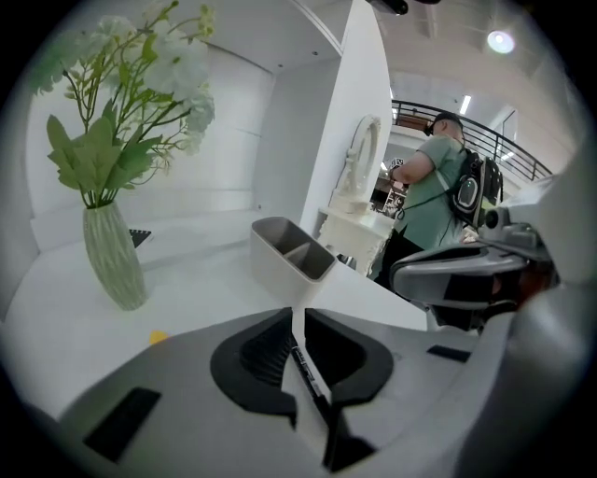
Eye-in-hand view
What's the 3D distance the spot at (319, 275) to the grey organizer at pixel (275, 266) in centimeters? Format: JSON -> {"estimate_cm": 9.5}
Can you tell me whether the grey organizer at pixel (275, 266) or the spot at (304, 252) is closer to the camera? Format: JSON -> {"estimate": "grey organizer at pixel (275, 266)"}
Find the difference in distance from the camera, the spot at (350, 181) versus the spot at (318, 162). Measure in centimeters. Format: JSON -> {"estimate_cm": 68.1}
Depth check: is the spot at (312, 179) in front of the spot at (265, 162) from the camera's point of view? Format: JSON -> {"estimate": true}
Please tell me the depth of the spot at (319, 275) as seen from the camera. Measure in centimeters. Format: JSON -> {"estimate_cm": 23.9}
Kindly provide the distance between the spot at (304, 252) and the spot at (312, 179). Measure in centimeters. Format: JSON -> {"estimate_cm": 19.7}
